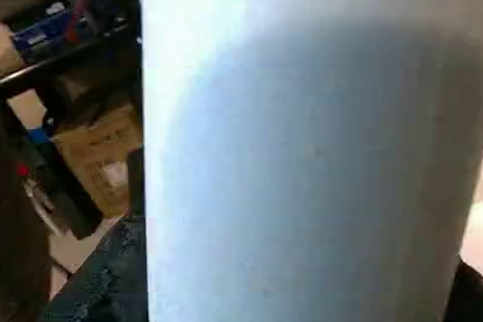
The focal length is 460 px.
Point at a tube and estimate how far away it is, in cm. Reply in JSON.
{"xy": [327, 37], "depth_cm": 4.8}
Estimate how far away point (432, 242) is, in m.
0.06
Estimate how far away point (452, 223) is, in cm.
6.1
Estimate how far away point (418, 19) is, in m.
0.05
